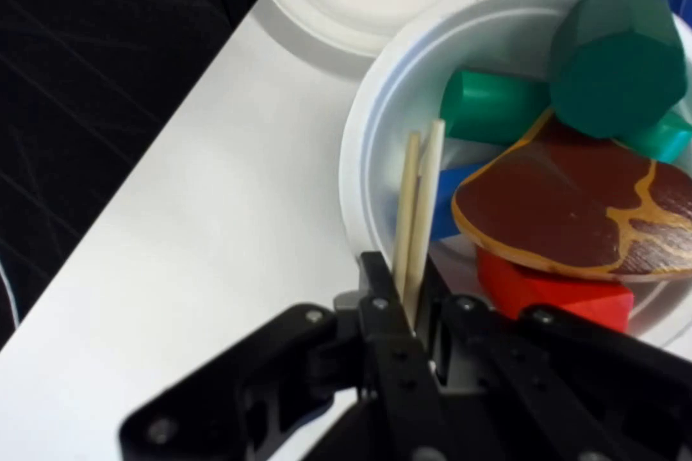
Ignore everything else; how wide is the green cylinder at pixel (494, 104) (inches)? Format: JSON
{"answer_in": 1.1}
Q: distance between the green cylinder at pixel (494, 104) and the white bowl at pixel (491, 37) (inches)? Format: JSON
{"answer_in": 1.1}
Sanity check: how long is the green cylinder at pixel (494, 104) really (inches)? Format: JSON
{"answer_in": 1.6}
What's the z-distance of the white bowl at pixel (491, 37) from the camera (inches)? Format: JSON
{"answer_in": 7.6}
